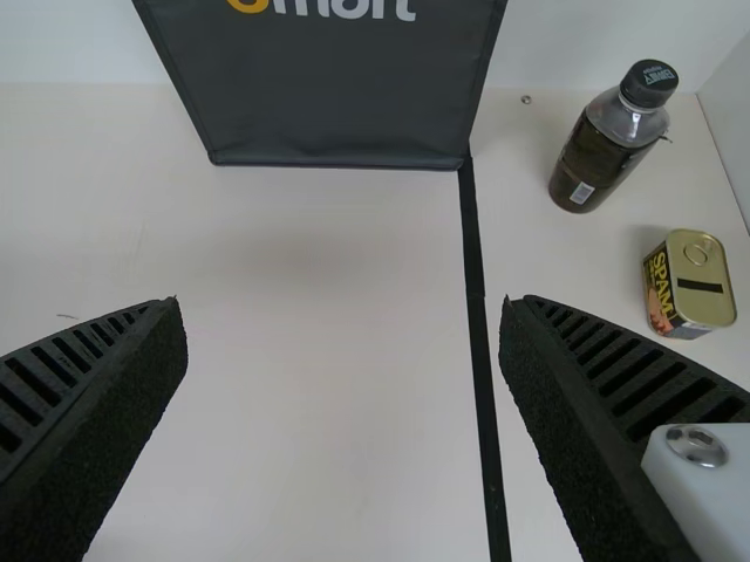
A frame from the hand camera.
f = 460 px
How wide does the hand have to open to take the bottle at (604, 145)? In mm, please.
72 millimetres, roughly.
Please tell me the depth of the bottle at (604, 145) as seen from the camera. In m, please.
I'd estimate 0.427 metres.
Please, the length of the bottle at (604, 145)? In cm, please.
Roughly 16.6 centimetres.
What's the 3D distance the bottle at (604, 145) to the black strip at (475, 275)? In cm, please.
About 17.2 centimetres apart.
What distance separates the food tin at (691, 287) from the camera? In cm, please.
About 43.0 centimetres from the camera.
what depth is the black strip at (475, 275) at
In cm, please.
Somewhere near 48.3 centimetres.
